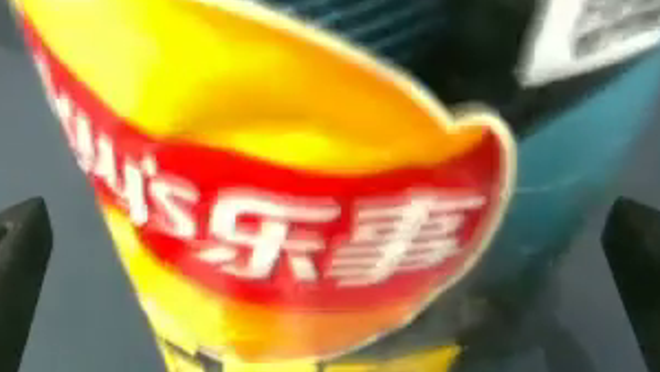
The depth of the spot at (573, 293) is 237 millimeters.
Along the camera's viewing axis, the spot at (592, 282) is 241 millimeters out.
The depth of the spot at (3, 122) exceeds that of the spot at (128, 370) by 59 millimeters.
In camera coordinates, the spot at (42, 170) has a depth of 247 millimeters.
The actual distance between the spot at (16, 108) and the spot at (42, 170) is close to 34 millimeters.
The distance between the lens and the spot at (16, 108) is 266 millimeters.
